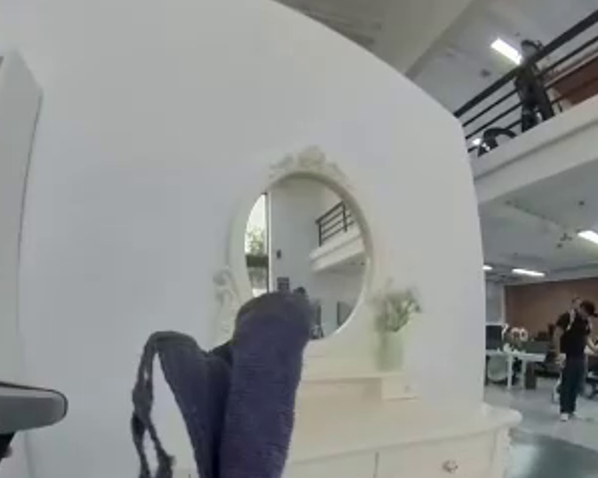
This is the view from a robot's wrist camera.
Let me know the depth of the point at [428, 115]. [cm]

152.8 cm

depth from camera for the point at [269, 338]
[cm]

9.2 cm

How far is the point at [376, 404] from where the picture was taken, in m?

0.849 m

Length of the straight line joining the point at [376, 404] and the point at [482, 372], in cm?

74.0 cm

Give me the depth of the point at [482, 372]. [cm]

125.1 cm

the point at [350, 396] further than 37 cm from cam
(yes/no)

yes

